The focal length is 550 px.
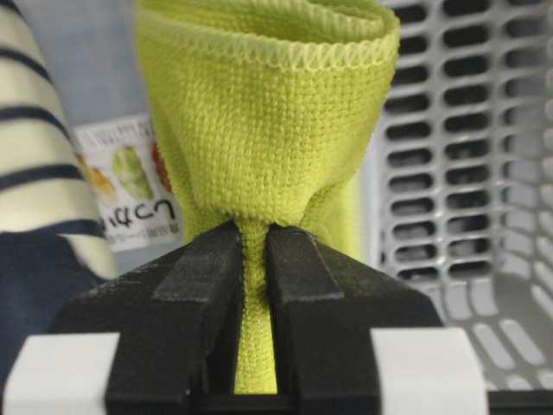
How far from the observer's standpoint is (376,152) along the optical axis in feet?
0.787

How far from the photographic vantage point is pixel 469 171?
246 mm

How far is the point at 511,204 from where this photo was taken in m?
0.250

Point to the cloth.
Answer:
[263,130]

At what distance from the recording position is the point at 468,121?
23.8 cm

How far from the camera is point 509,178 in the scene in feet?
0.805

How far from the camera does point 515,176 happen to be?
24.5 cm
